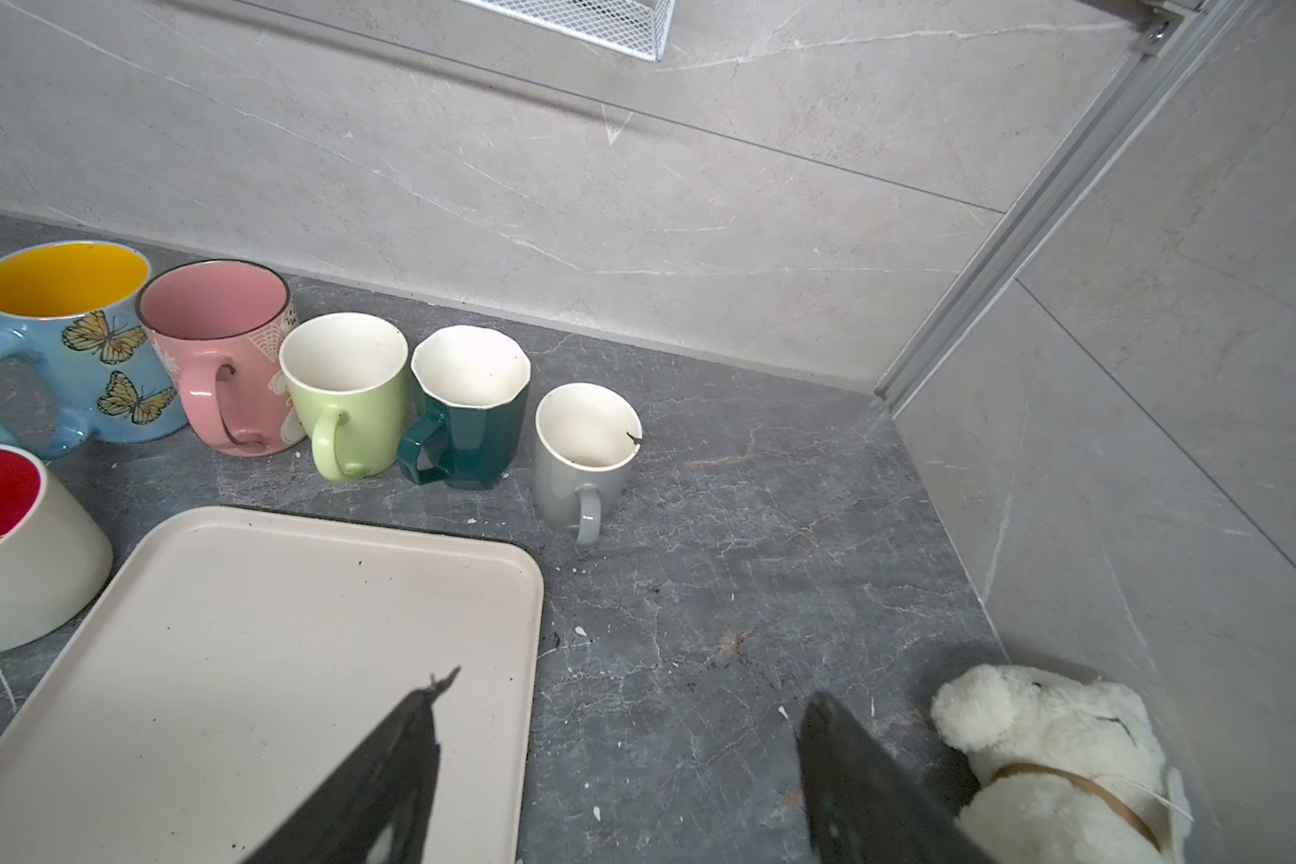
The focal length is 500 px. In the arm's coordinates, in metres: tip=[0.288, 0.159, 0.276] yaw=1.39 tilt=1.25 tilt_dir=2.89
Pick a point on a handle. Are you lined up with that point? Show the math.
Handle: pixel (433, 424)
Spot straight below the gripper: below the picture
Error right in the picture ≈ -0.104 m
Error up in the picture ≈ 0.214 m
Picture right, in the arm's axes = (cos(yaw), sin(yaw)) = (cos(1.39), sin(1.39)) = (0.180, 0.984)
Picture up, in the arm's axes = (-sin(yaw), cos(yaw)) = (-0.984, 0.180)
Move = error right × picture right + error up × picture up = -0.104 × (0.180, 0.984) + 0.214 × (-0.984, 0.180) = (-0.229, -0.064) m
Goal = tip + move = (0.288, 0.159) + (-0.229, -0.064) = (0.059, 0.095) m
Length of the move = √((-0.229)² + (-0.064)²) = 0.238 m
Lined up (within 0.02 m)? 0.238 ≥ 0.02, so no
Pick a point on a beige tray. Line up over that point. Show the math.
Beige tray: pixel (264, 626)
Spot straight below the gripper: below the picture
Error right in the picture ≈ -0.187 m
Error up in the picture ≈ 0.111 m
Picture right, in the arm's axes = (cos(yaw), sin(yaw)) = (cos(1.39), sin(1.39)) = (0.180, 0.984)
Picture up, in the arm's axes = (-sin(yaw), cos(yaw)) = (-0.984, 0.180)
Move = error right × picture right + error up × picture up = -0.187 × (0.180, 0.984) + 0.111 × (-0.984, 0.180) = (-0.143, -0.164) m
Goal = tip + move = (0.288, 0.159) + (-0.143, -0.164) = (0.145, -0.005) m
Length of the move = √((-0.143)² + (-0.164)²) = 0.218 m
Lined up before moving (within 0.02 m)? 0.218 ≥ 0.02, so no
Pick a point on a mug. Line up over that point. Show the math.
Mug: pixel (468, 363)
Spot straight below the gripper: below the picture
Error right in the picture ≈ -0.094 m
Error up in the picture ≈ 0.273 m
Picture right, in the arm's axes = (cos(yaw), sin(yaw)) = (cos(1.39), sin(1.39)) = (0.180, 0.984)
Picture up, in the arm's axes = (-sin(yaw), cos(yaw)) = (-0.984, 0.180)
Move = error right × picture right + error up × picture up = -0.094 × (0.180, 0.984) + 0.273 × (-0.984, 0.180) = (-0.286, -0.043) m
Goal = tip + move = (0.288, 0.159) + (-0.286, -0.043) = (0.002, 0.116) m
Length of the move = √((-0.286)² + (-0.043)²) = 0.289 m
Lined up before moving (within 0.02 m)? 0.289 ≥ 0.02, so no
